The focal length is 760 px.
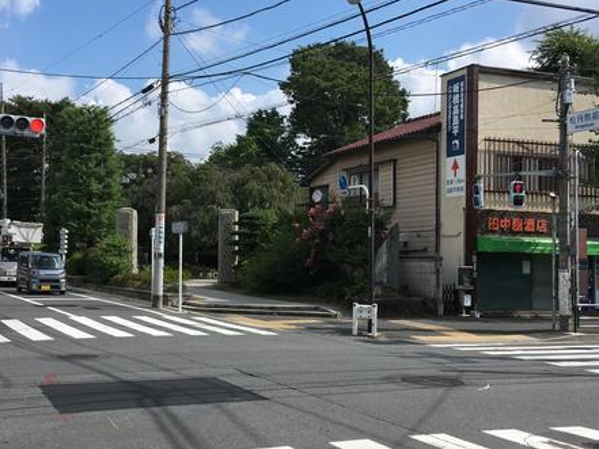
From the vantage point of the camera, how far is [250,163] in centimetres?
6479

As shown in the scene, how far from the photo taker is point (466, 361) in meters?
16.1

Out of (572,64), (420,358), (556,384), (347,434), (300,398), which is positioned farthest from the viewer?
(572,64)

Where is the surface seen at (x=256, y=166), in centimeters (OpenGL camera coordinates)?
(-339, 453, -5917)

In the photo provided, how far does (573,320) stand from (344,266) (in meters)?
9.21

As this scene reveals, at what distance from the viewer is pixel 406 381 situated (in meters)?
12.7

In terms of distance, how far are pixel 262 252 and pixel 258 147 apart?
33952mm

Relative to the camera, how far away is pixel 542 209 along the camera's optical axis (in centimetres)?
2973

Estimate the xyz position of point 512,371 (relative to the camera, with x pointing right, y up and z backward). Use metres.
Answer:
(4.02, -2.78, -14.73)

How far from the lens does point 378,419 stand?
953 cm

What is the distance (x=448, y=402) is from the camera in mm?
10962

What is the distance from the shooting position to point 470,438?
8.70 meters

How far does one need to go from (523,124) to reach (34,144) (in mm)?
54469

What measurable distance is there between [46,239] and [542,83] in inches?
1340

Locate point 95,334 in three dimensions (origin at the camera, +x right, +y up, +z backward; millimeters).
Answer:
(-5212, -2814, -19169)

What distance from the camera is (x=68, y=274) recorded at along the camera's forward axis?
46898mm

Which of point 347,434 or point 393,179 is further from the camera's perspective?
point 393,179

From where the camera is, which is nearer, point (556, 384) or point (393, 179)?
point (556, 384)

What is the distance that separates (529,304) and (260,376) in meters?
19.3

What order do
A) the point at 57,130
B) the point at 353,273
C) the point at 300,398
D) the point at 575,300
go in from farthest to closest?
the point at 57,130 → the point at 353,273 → the point at 575,300 → the point at 300,398

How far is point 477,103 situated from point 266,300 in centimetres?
1117

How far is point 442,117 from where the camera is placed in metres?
29.7
